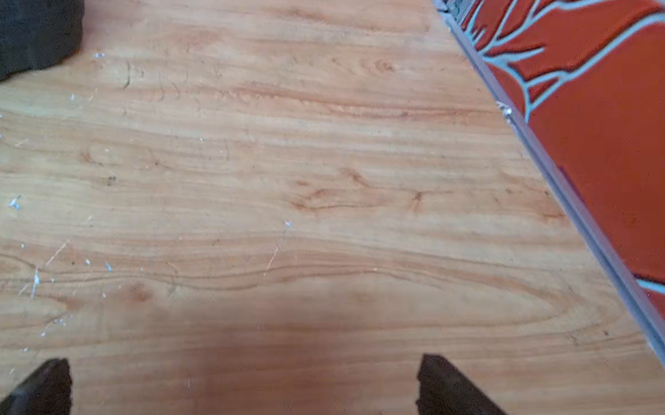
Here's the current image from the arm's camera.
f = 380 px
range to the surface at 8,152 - 175 mm
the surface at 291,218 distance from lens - 217 mm
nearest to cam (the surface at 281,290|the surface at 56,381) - the surface at 56,381
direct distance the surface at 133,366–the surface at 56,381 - 79 mm
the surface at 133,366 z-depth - 151 mm
